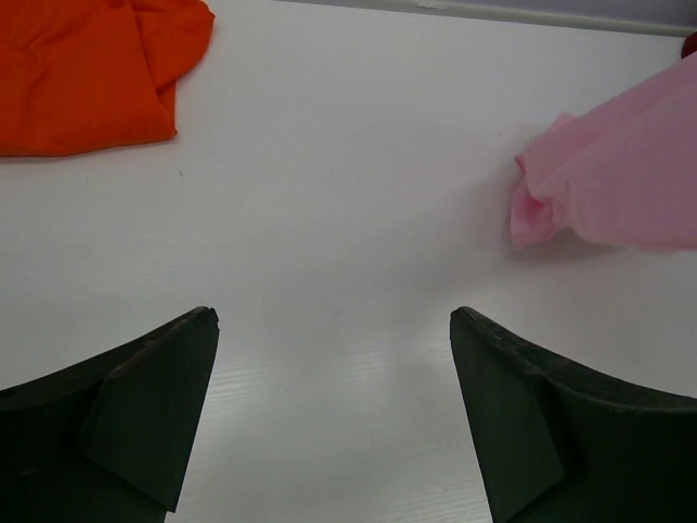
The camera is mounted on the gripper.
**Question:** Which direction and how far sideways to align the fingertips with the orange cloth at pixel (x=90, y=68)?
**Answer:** 23.7 centimeters to the left.

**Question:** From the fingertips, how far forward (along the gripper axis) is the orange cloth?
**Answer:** Roughly 31.2 centimeters.

